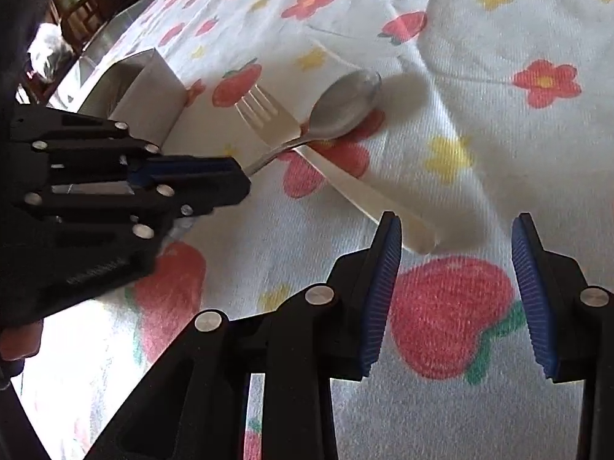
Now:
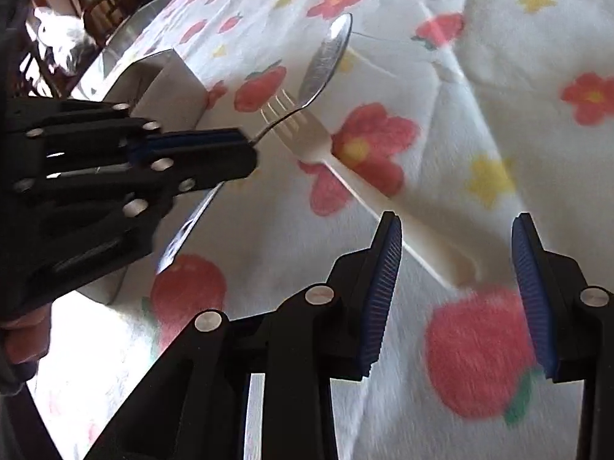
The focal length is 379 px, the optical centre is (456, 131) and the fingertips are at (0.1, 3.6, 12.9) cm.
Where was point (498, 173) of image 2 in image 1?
[455, 151]
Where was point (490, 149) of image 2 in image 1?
[448, 131]
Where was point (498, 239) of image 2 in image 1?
[457, 209]
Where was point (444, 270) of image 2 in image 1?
[407, 239]
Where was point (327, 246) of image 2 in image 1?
[301, 226]
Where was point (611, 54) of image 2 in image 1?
[563, 44]
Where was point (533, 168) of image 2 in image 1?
[488, 146]
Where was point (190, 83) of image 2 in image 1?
[170, 81]
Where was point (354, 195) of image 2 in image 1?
[325, 178]
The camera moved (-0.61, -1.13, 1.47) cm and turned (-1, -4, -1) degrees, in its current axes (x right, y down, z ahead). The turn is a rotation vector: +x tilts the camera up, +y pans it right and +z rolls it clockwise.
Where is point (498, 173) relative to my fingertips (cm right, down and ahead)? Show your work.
In image 1: (455, 151)
Lens distortion: small
Without the rotation = (455, 151) rotated by (1, 4, 1) degrees = (481, 145)
Parallax in y = 145 - 173 = -28 px
Pixels from centre = 145 - 131 = 14 px
Depth = (focal length * move down - pixels from centre * move ahead) / parallax = (379 * (-1.13) - 14 * 1.47) / (-28) = (-428.27 - 20.58) / (-28) = -448.85 / (-28) = 16.0 cm
Right of the camera = (x - centre x) * depth / focal length = (498 - 456) * 16.0 / 379 = 1.8 cm
Down from the camera = (y - centre y) * depth / focal length = (173 - 131) * 16.0 / 379 = 1.8 cm
Offset = (right, down, depth) - fingertips = (1.8, 1.8, 16.0) - (0.1, 3.6, 12.9) = (1.7, -1.8, 3.1) cm
Between the fingers? no
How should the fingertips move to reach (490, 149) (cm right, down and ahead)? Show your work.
In image 1: (448, 131)
Lens distortion: small
Without the rotation = (448, 131) rotated by (1, 4, 1) degrees = (475, 124)
Parallax in y = 124 - 149 = -25 px
Pixels from centre = 124 - 131 = -7 px
Depth = (focal length * move down - pixels from centre * move ahead) / parallax = (379 * (-1.13) - (-7) * 1.47) / (-25) = (-428.27 - (-10.29)) / (-25) = -417.98 / (-25) = 16.7 cm
Right of the camera = (x - centre x) * depth / focal length = (490 - 456) * 16.7 / 379 = 1.5 cm
Down from the camera = (y - centre y) * depth / focal length = (149 - 131) * 16.7 / 379 = 0.8 cm
Offset = (right, down, depth) - fingertips = (1.5, 0.8, 16.7) - (0.1, 3.6, 12.9) = (1.4, -2.8, 3.8) cm
Between the fingers? no
